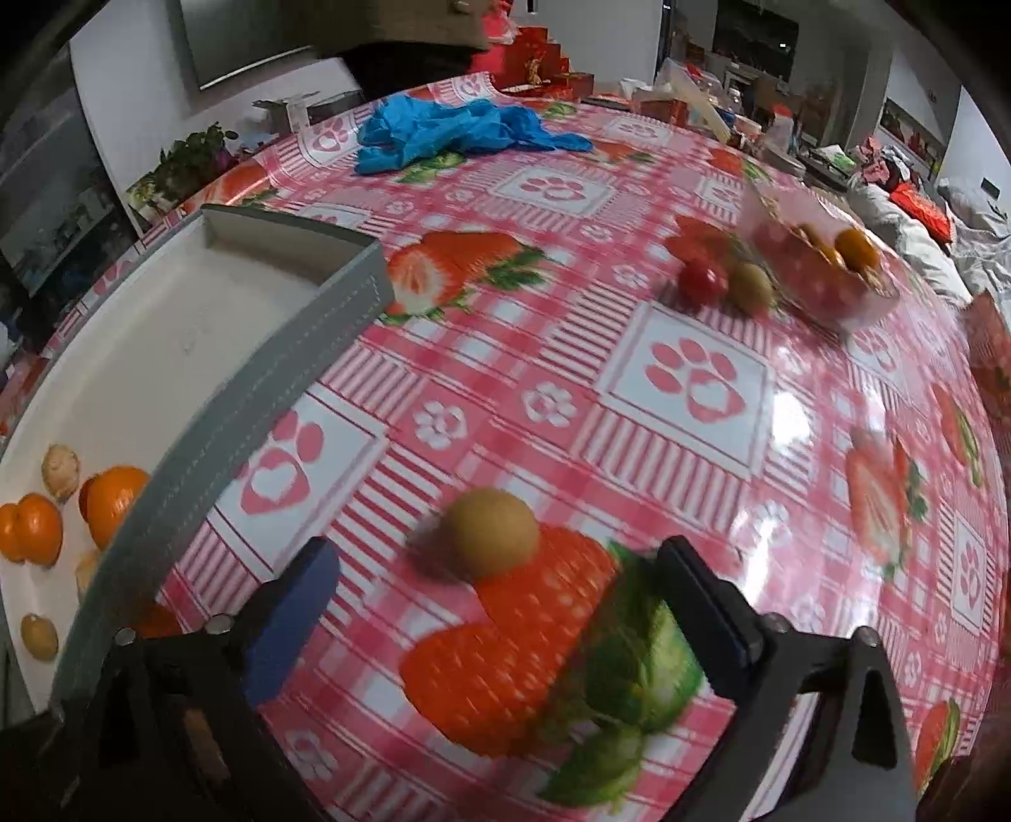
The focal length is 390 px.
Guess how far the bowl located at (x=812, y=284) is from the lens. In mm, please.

149 mm or so.

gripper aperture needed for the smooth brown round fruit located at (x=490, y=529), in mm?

Just about 24 mm.

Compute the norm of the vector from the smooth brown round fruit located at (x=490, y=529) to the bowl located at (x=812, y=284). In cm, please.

Roughly 21.3 cm in a straight line.

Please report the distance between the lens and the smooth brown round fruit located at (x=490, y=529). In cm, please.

Estimated at 9.8 cm.

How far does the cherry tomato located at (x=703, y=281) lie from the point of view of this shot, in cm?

I'd say 15.7 cm.

